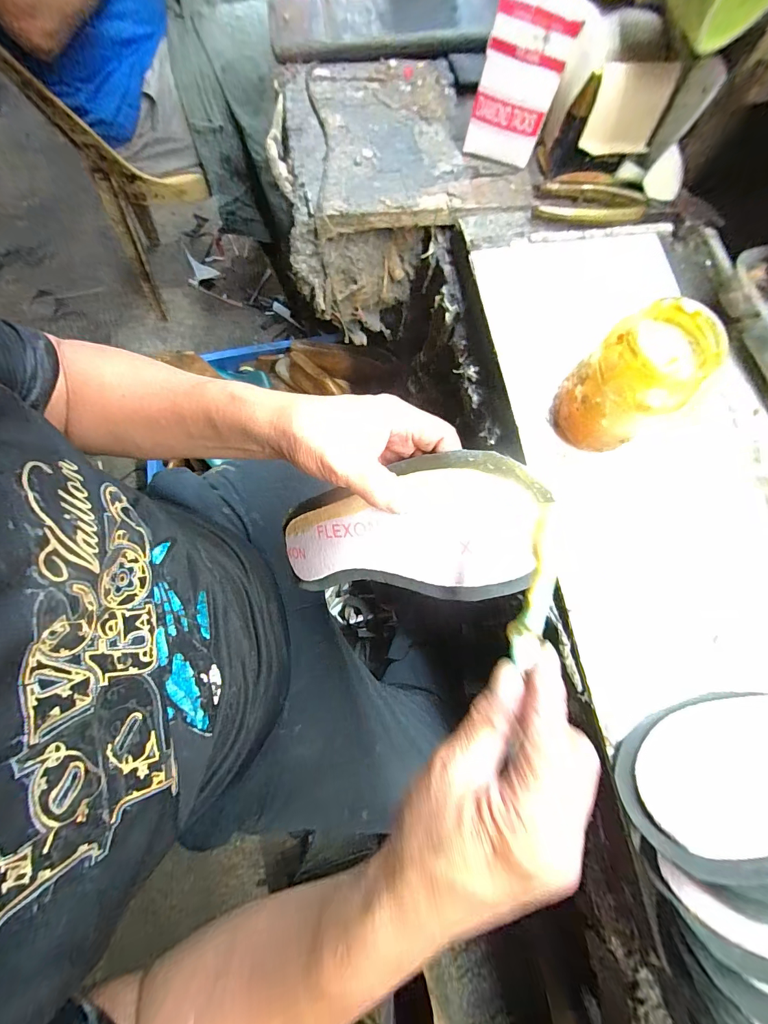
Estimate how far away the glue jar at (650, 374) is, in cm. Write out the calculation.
Endpoints: (707, 307), (573, 447)
Physical size ≈ 15.5 cm
Size in the image = √((707 - 573)² + (447 - 307)²) = 194 px
Focal length ≈ 380 px
Depth = focal length · physical size / size in the image = 380 · 15.5 / 194 = 30.4 cm
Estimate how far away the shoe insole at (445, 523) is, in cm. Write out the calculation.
Endpoints: (288, 515), (534, 535)
Physical size ≈ 19.5 cm
Size in the image = √((534 - 288)² + (535 - 515)²) = 247 px
Depth = focal length · physical size / size in the image = 380 · 19.5 / 247 = 30.0 cm
